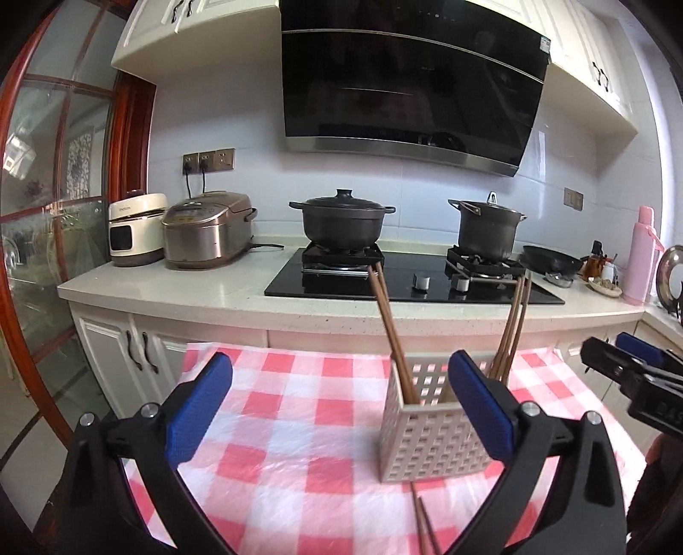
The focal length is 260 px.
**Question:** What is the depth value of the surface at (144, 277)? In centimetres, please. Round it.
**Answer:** Somewhere near 61 cm.

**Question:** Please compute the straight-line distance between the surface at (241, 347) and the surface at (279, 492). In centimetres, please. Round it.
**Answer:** Best guess: 33 cm.

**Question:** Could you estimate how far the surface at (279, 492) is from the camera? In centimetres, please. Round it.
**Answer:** 22 cm or so.

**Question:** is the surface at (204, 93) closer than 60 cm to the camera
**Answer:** no

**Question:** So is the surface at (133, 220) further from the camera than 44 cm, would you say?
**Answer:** yes

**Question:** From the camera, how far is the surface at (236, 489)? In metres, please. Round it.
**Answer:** Roughly 0.22 m.

